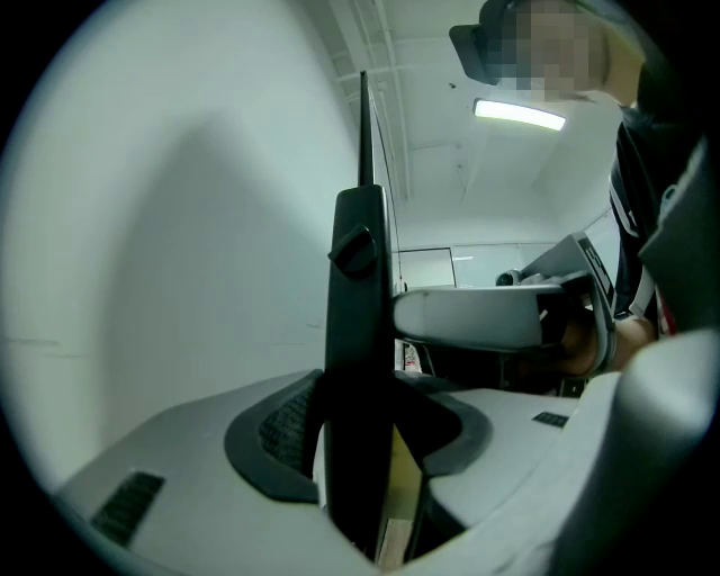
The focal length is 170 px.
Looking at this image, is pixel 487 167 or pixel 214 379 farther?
pixel 487 167

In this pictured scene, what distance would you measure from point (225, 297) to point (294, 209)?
37.0 cm

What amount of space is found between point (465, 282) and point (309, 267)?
2.316 m

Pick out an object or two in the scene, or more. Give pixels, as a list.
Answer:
- ceiling light (521, 114)

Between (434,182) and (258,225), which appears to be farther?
(434,182)

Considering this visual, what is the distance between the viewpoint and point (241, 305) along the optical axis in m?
0.326

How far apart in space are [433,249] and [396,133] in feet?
5.411

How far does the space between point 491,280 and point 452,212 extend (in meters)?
1.220

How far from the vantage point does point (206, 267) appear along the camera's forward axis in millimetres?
242

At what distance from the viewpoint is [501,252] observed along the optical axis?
2.099 meters

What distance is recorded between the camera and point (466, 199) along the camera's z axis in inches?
92.06

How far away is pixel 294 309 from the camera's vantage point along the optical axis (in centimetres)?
51.4

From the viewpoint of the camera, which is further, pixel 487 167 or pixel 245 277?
pixel 487 167

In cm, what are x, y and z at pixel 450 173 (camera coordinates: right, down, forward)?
(137.2, -173.7, 212.0)

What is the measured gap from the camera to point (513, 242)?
6.691 ft

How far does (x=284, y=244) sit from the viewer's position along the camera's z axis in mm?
478

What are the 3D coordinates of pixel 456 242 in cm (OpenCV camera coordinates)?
(144.7, -68.7, 232.2)

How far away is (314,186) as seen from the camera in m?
0.653
